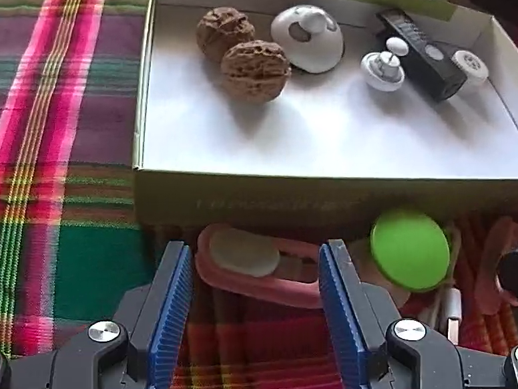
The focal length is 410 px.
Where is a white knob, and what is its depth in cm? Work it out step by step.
Pixel: (382, 71)
Endpoints: (376, 52), (389, 91)
Size in pixels = √((389 - 376)² + (91 - 52)²) = 41 px
True size ≈ 2.3 cm
Distance = focal length · true size / size in pixels = 410 · 2.3 / 41 = 23.0 cm
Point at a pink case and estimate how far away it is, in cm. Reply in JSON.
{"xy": [254, 268], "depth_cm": 12.5}
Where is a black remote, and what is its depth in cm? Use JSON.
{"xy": [421, 54], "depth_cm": 22.1}
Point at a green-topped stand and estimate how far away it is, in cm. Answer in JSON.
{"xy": [411, 249], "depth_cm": 13.3}
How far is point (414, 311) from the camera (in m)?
0.149
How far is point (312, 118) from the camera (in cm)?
20.0
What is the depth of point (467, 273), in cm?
16.6
